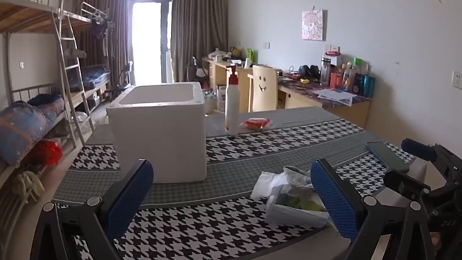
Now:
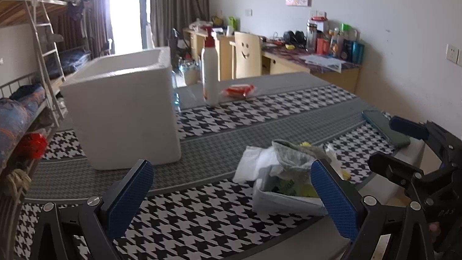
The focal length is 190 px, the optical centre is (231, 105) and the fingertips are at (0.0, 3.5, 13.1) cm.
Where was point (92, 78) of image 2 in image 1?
[137, 105]
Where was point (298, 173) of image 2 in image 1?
[303, 191]
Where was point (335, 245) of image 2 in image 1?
[335, 250]
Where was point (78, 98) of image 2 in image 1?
[122, 121]
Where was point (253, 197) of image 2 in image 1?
[266, 210]
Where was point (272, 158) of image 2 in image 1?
[283, 179]
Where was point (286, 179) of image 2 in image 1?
[293, 196]
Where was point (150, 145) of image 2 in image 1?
[182, 165]
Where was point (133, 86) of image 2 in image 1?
[174, 116]
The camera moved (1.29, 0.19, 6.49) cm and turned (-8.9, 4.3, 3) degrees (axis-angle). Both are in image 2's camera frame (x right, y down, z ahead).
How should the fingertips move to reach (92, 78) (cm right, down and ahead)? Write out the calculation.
In image 1: (137, 105)
Lens distortion: too large to triangulate
Depth ~ 19.7 cm
Right of the camera ~ -18.1 cm
Down from the camera ~ -3.5 cm
From the fingertips = (right, down, depth) - fingertips = (-18.1, -3.5, 19.7) - (0.0, 3.5, 13.1) = (-18.1, -7.0, 6.6) cm
Between the fingers? no
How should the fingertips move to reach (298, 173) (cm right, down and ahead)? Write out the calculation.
In image 1: (303, 191)
Lens distortion: too large to triangulate
Depth ~ 20.2 cm
Right of the camera ~ 7.8 cm
Down from the camera ~ 8.0 cm
From the fingertips = (right, down, depth) - fingertips = (7.8, 8.0, 20.2) - (0.0, 3.5, 13.1) = (7.8, 4.5, 7.1) cm
Between the fingers? no
